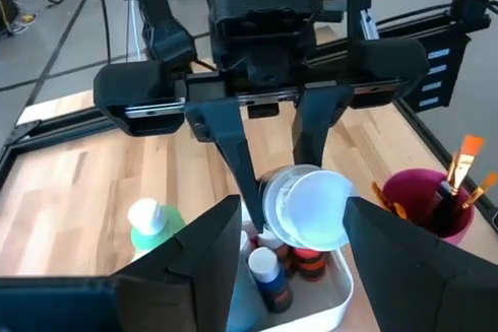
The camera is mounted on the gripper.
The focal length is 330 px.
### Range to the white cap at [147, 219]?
282 millimeters or so.

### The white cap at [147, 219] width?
Roughly 34 millimeters.

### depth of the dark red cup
318 millimeters or so.

